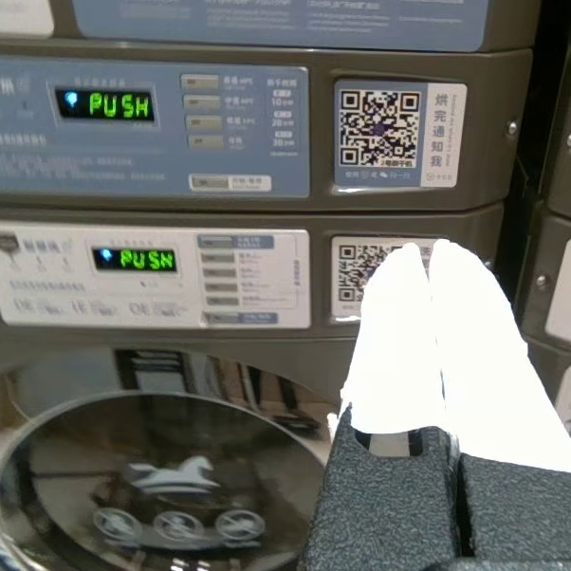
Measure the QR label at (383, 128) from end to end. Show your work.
Actual size ≈ 6.2 cm
Opposite edges: (341, 127), (420, 130)
Size in the image = √((420 − 341)² + (130 − 127)²) = 79 px
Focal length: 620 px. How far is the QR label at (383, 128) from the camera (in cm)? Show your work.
Distance = focal length × actual size / size in the image = 620 × 6.2 / 79 = 48.7 cm
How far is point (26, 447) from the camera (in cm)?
68.2
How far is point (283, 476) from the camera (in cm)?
73.5
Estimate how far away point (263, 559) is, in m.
0.82
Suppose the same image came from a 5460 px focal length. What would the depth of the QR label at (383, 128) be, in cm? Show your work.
Distance = focal length × actual size / size in the image = 5460 × 6.2 / 79 = 428.5 cm
